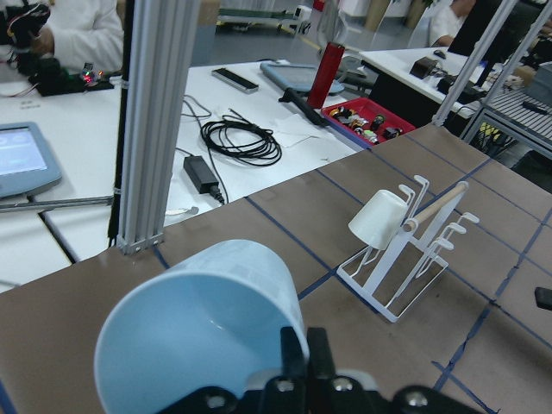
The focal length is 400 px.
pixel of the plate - not in this picture
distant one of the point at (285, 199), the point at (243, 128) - the point at (243, 128)
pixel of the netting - not in this picture
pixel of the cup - (199, 327)
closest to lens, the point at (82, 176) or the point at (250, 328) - the point at (250, 328)
